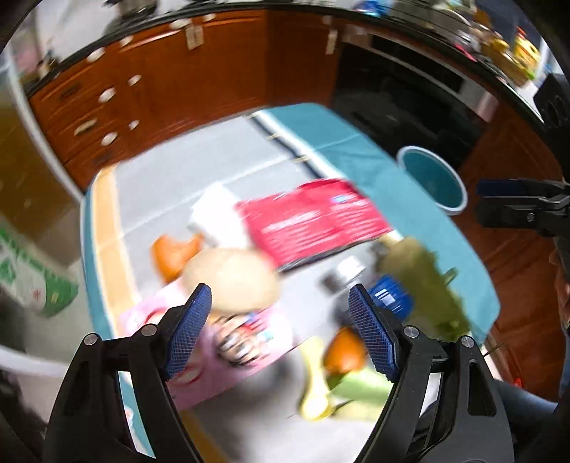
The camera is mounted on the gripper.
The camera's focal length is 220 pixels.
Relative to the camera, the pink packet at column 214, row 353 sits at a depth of 15.9 cm.
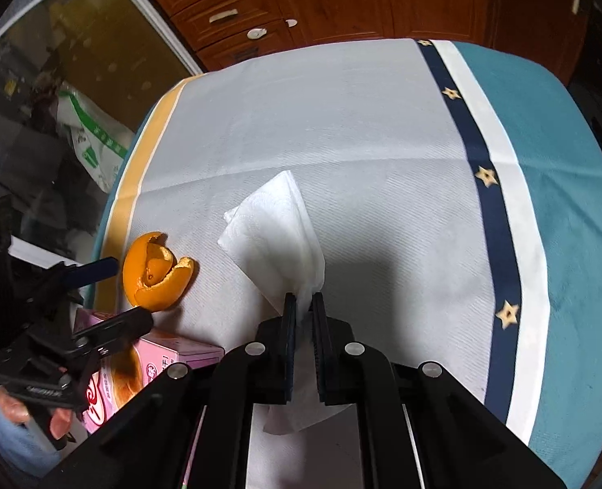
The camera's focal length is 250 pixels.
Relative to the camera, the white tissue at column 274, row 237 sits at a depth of 12.9 cm.
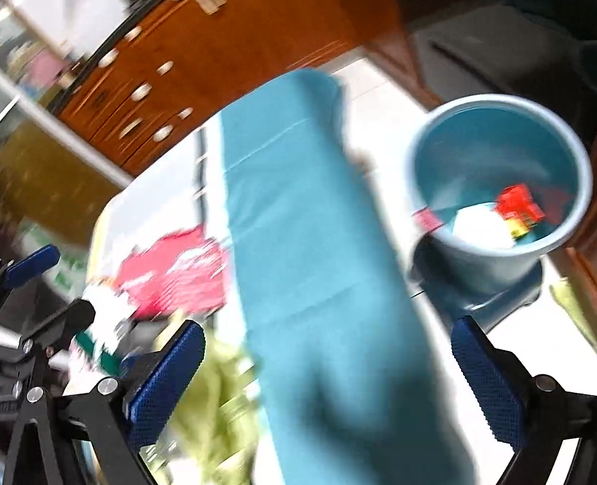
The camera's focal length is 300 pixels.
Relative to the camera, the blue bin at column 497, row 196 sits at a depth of 43.1 cm.
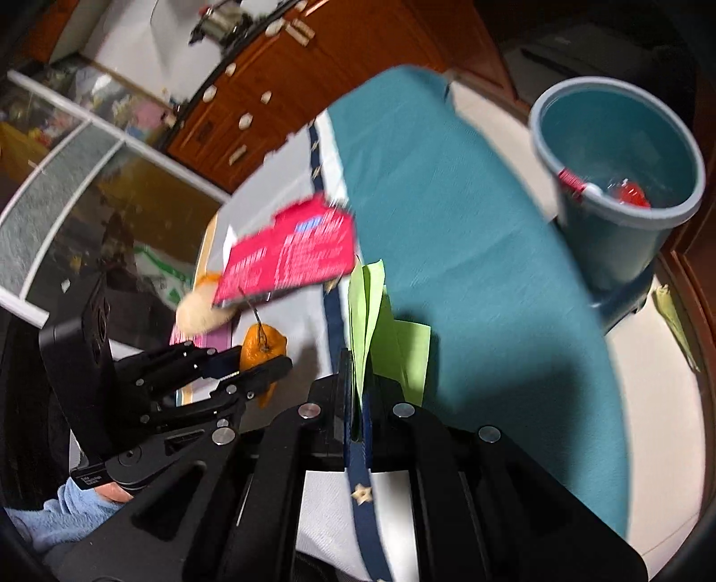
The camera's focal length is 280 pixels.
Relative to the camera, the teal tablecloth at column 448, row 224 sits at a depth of 19.2 cm.
